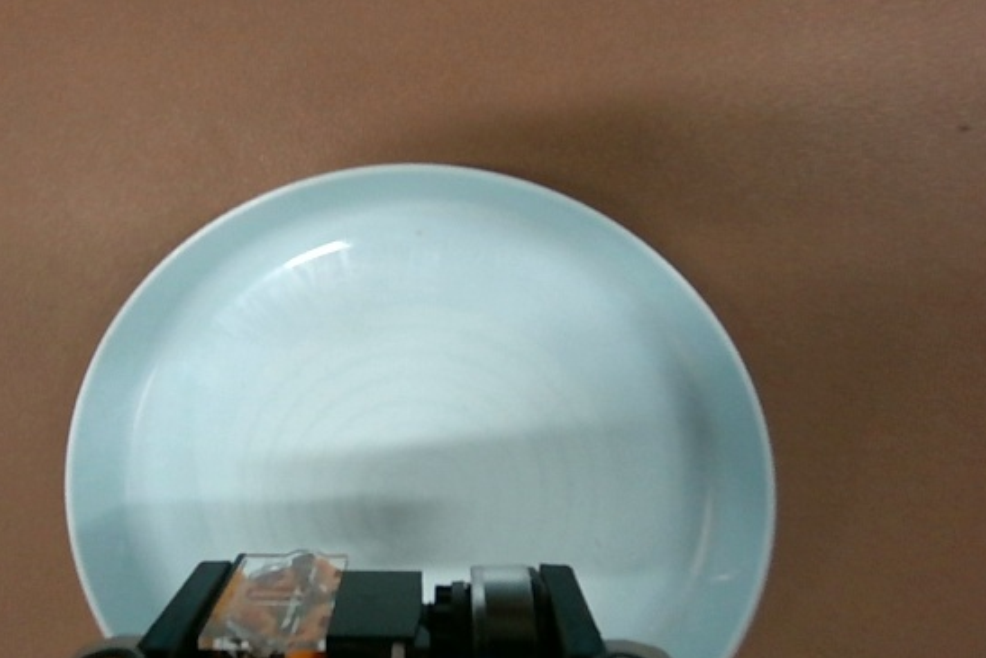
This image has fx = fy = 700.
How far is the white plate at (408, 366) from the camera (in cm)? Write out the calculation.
True span ≈ 17.3 cm
Opposite edges: (86, 380), (768, 446)
Span in pixels = √((768 - 86)² + (446 - 380)²) = 685 px
Depth = focal length × true span / span in pixels = 700 × 17.3 / 685 = 17.7 cm
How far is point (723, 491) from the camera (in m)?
0.183
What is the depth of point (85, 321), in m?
0.193
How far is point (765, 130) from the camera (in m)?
0.176
